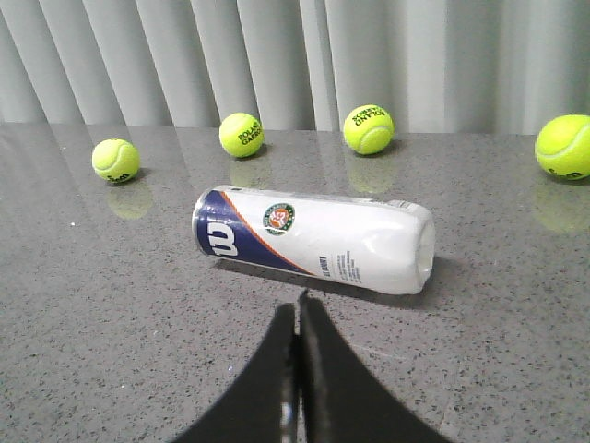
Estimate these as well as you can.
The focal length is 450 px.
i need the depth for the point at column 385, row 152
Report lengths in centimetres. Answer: About 64.1 centimetres.
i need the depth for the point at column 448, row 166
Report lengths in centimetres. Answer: About 56.4 centimetres.
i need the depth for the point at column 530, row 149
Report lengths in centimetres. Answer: About 56.9 centimetres.
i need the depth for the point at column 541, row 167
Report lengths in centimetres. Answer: About 52.2 centimetres.
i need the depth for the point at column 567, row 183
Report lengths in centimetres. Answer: About 47.9 centimetres.
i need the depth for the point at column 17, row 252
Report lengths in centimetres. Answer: About 55.0 centimetres.
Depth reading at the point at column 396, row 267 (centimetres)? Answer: About 31.7 centimetres.
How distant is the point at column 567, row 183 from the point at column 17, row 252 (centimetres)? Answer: About 62.6 centimetres.
